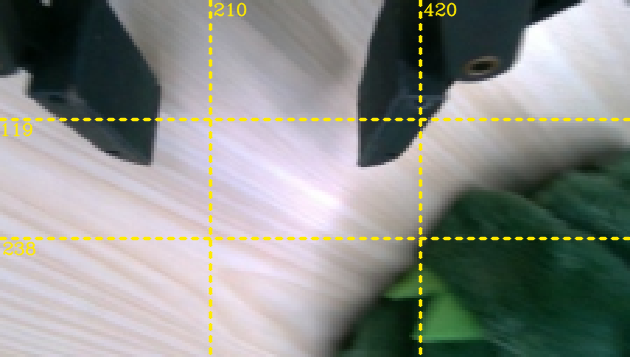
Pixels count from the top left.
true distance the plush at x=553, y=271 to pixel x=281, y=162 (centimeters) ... 8.6
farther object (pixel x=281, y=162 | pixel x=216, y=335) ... pixel x=216, y=335
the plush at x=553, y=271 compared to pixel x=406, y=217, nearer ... plush at x=553, y=271
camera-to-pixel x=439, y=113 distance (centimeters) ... 12.5
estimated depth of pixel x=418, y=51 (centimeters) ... 6.6
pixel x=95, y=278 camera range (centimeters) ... 13.8
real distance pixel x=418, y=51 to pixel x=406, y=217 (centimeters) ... 8.8
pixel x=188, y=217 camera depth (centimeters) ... 13.1
